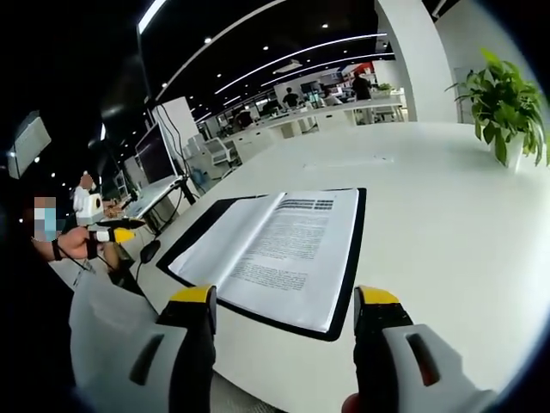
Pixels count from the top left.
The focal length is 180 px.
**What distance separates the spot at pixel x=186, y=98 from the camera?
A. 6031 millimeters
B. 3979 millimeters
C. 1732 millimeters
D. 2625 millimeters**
B.

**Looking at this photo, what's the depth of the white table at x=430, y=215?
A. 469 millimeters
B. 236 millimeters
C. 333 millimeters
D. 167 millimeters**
B.

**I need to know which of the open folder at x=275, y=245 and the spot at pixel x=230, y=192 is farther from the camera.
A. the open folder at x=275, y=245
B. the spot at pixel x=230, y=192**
B.

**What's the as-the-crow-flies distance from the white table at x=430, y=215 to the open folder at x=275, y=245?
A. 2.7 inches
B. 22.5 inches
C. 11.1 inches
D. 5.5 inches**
C.

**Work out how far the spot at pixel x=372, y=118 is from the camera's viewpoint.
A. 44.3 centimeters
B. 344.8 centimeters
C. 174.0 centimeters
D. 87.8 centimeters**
B.

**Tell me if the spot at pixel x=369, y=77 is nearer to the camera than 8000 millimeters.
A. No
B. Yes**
B.

